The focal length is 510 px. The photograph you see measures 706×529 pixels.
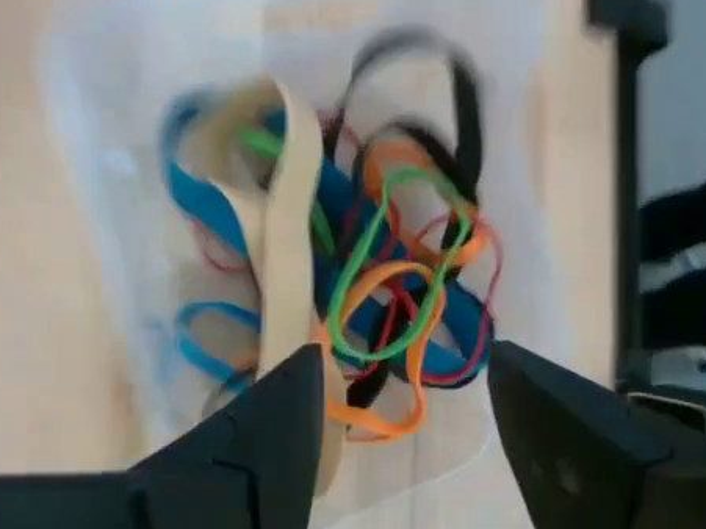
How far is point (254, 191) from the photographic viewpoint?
18.5 cm

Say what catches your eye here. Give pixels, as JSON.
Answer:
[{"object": "wide tan band", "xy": [287, 218]}]

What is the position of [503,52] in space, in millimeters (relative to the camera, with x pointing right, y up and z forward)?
(73, 103, 246)

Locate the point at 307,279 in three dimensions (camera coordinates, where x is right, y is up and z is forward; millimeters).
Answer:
(-16, -5, 179)

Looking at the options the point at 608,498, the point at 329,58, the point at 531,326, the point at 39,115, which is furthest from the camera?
the point at 531,326

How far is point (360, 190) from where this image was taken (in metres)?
0.195

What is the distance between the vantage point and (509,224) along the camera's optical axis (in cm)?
24.2

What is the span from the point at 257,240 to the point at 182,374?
6.2 cm

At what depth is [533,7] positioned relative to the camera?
9.97 inches

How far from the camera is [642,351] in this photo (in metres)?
0.260

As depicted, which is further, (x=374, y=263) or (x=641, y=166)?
(x=641, y=166)

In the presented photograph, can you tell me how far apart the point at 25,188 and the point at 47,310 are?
4.4cm

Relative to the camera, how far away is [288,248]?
6.99 inches

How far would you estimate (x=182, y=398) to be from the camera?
0.193m

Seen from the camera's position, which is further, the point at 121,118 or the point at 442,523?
the point at 442,523

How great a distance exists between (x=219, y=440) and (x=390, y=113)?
7.37 inches

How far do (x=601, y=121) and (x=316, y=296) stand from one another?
0.600 feet

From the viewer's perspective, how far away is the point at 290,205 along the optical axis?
0.580ft
